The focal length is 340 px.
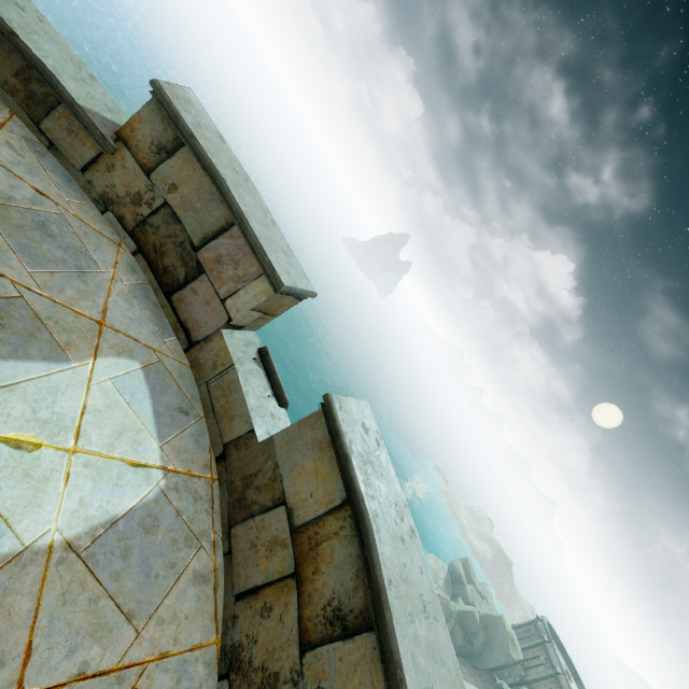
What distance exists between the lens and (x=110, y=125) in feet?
12.1

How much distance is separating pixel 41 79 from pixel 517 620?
110 metres

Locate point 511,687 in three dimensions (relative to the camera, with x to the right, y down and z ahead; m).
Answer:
(20.96, 42.92, 43.12)

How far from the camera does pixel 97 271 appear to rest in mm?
3393

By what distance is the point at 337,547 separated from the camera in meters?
2.52

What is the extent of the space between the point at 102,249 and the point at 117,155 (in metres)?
1.02

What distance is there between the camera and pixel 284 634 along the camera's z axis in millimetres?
2344

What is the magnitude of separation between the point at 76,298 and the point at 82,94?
227cm

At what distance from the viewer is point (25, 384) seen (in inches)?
91.4

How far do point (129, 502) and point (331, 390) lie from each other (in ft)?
241

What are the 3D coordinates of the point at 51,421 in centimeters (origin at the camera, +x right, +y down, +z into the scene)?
(-199, 52, 234)

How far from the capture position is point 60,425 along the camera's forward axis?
2381mm

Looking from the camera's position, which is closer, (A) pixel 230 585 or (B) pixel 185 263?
(A) pixel 230 585

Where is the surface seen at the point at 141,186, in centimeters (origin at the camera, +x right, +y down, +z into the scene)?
(-220, -171, 374)

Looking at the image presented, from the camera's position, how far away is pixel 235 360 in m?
3.70

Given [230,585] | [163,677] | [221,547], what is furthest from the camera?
[221,547]

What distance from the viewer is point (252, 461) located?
324cm

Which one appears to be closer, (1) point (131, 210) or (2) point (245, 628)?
(2) point (245, 628)

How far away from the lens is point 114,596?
7.03 ft

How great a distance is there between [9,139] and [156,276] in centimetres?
171

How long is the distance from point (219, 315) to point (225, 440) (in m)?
1.33

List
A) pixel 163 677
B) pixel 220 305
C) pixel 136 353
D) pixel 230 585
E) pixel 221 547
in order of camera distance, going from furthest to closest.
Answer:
pixel 220 305 → pixel 136 353 → pixel 221 547 → pixel 230 585 → pixel 163 677

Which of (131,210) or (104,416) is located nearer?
(104,416)
